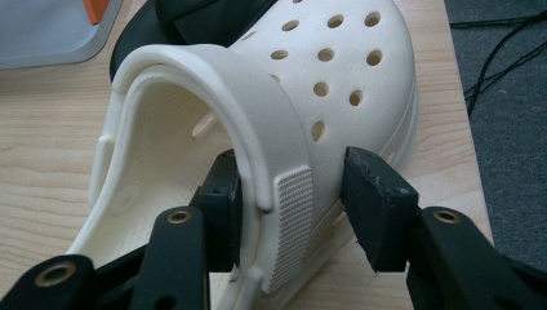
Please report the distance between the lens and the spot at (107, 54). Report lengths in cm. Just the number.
25.2
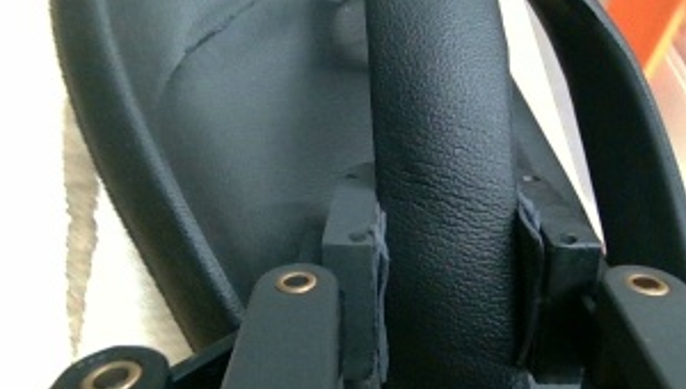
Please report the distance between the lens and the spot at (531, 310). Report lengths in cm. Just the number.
7.5
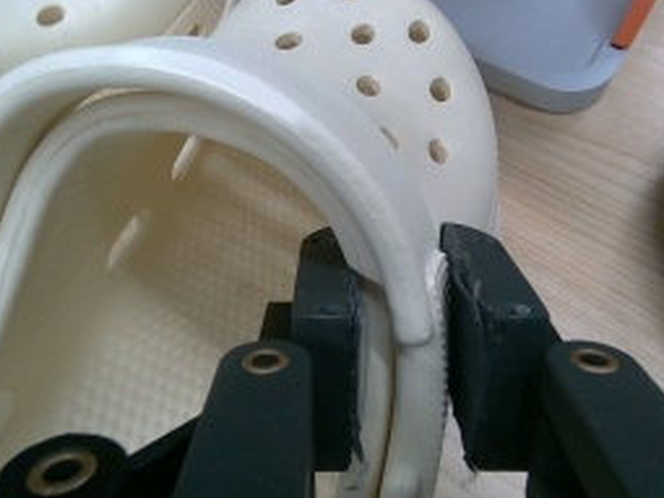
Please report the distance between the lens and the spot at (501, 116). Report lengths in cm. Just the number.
22.0
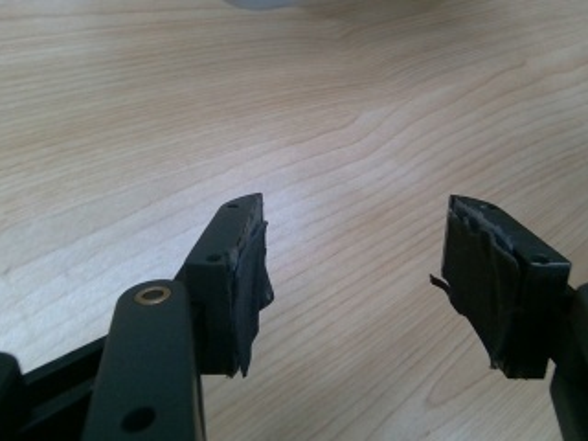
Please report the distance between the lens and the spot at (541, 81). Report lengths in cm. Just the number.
26.8
